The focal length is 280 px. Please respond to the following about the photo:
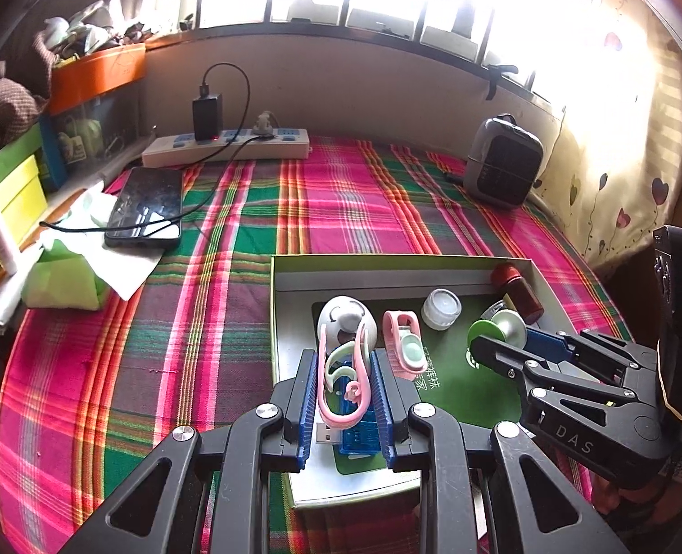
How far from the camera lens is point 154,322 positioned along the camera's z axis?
0.538ft

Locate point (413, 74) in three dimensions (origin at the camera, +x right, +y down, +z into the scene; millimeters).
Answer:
(135, -382, 405)

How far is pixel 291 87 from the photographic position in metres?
0.415

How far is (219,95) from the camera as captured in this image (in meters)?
0.308

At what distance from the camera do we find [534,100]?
0.414 metres

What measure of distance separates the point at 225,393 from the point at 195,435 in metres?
0.087

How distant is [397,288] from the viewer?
8.32 inches

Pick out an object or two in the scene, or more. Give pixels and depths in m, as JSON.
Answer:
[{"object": "tray", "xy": [293, 268], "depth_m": 0.186}, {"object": "phone", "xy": [146, 209], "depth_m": 0.215}, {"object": "power strip", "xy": [192, 152], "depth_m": 0.320}, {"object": "pink clip", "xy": [365, 382], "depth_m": 0.111}]

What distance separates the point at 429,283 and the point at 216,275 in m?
0.169

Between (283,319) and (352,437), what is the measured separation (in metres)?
0.092

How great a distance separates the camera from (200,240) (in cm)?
22.6

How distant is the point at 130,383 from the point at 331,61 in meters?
0.536

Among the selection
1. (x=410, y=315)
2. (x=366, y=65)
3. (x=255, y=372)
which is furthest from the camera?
(x=366, y=65)

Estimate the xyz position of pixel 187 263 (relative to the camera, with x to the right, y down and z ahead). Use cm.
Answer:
(-12.7, -1.2, 20.5)

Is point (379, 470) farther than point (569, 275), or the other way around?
point (569, 275)

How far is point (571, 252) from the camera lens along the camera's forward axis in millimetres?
351

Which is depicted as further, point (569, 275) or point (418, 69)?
point (418, 69)

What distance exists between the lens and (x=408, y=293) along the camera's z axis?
21.3 centimetres
